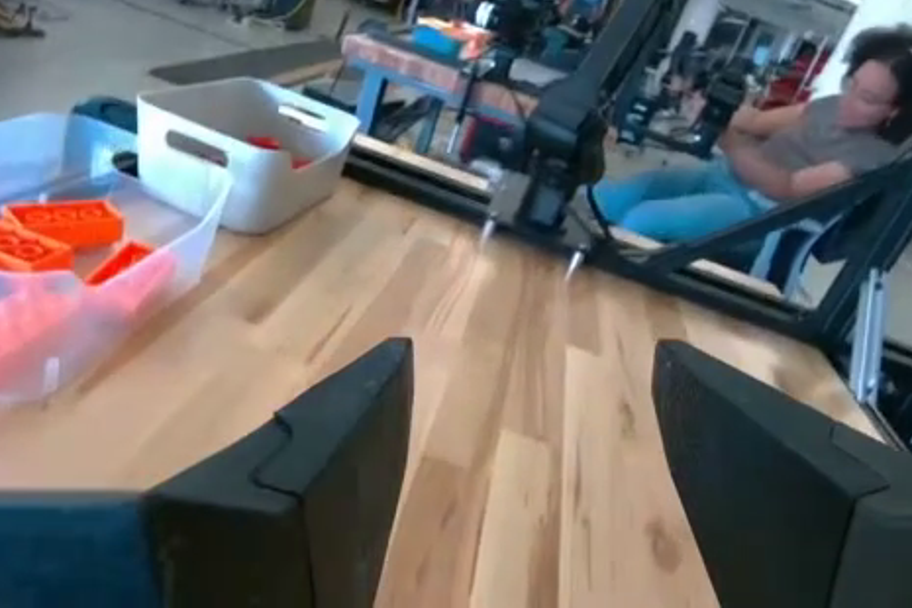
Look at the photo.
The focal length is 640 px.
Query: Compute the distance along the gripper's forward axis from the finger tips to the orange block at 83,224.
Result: About 31.6 centimetres, forward only.
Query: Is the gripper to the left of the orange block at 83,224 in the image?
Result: No
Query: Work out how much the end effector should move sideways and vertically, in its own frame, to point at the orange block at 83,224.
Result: It's 28.7 centimetres to the left and 6.8 centimetres down.
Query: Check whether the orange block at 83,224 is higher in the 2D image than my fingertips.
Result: Yes.
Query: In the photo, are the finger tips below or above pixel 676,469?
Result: The finger tips appear above pixel 676,469 in the photo.
